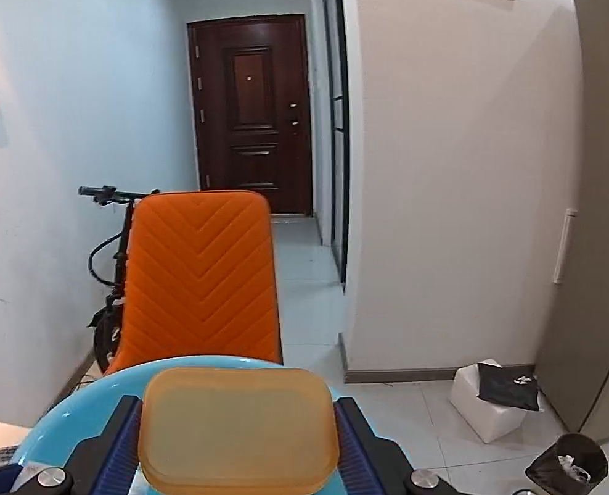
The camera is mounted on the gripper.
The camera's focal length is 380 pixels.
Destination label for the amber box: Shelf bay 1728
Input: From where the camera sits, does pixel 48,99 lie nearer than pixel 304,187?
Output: Yes.
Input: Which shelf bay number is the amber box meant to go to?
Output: The amber box should go to shelf bay 1728.
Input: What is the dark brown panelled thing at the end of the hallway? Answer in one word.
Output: Door
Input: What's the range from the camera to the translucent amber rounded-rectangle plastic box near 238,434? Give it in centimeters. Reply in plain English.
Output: 9 cm or so.
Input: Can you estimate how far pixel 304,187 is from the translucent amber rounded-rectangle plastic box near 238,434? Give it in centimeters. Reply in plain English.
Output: Roughly 401 cm in a straight line.
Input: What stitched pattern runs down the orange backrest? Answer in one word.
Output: Chevron
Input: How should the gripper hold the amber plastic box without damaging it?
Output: Grip it evenly on both sides with gentle pressure so the plastic doesn't crack or slip.
